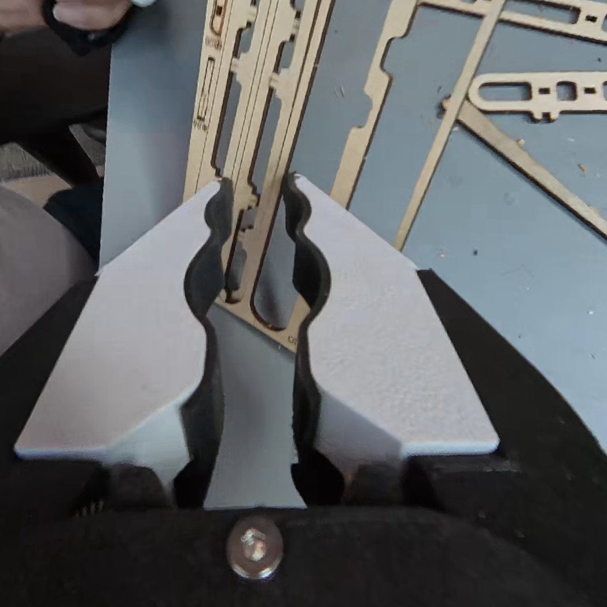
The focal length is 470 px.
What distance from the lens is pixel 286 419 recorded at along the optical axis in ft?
0.599

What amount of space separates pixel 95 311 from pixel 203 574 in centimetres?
4.9

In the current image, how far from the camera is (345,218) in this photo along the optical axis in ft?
0.365

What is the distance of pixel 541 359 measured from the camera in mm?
176

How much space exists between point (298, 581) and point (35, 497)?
0.034m

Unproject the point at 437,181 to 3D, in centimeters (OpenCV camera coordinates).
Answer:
(5.3, -5.1, 18.7)

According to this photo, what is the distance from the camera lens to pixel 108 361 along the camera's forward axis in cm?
7.6

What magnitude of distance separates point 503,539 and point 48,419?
0.201ft

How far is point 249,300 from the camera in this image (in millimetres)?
174

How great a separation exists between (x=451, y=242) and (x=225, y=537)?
0.152 metres

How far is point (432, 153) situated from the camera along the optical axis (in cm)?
13.0

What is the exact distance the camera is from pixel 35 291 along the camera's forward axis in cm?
24.2

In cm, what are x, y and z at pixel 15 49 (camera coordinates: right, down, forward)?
(-23.2, -20.5, 32.6)

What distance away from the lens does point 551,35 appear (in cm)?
19.0

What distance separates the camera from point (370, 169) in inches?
7.52

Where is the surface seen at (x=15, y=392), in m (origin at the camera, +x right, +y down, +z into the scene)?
(-0.044, 0.013, 0.071)
